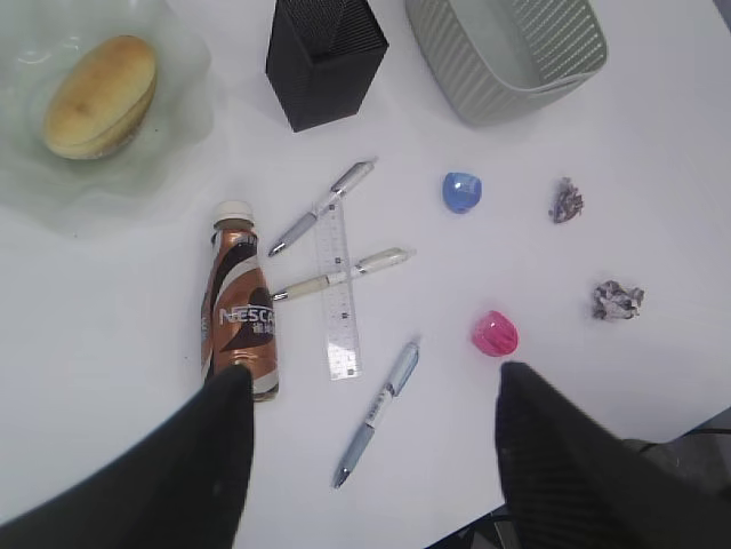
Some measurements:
Q: the depth at the point at (x=465, y=464)?
A: 49.4 cm
Q: Work out how far the point at (x=658, y=18) is from the camera's viewpoint.
A: 72.4 cm
Q: Tell which is farther away: the point at (x=192, y=273) or the point at (x=481, y=267).
A: the point at (x=481, y=267)
Q: Tell me how far it is between the point at (x=465, y=464) and the point at (x=572, y=287).
A: 21.2 cm
